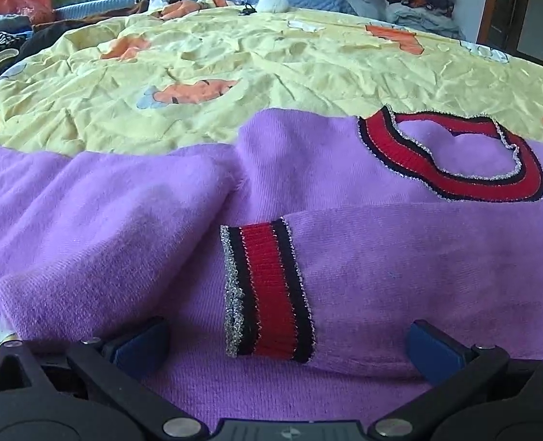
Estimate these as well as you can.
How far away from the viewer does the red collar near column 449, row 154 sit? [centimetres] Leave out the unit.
24.2
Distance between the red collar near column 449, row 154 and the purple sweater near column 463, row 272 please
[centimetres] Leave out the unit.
11.9
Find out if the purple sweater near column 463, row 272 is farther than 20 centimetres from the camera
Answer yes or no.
No.
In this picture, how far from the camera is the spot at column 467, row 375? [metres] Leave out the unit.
0.073
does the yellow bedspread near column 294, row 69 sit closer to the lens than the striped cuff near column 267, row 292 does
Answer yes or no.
No.
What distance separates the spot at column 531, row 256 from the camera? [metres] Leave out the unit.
0.167
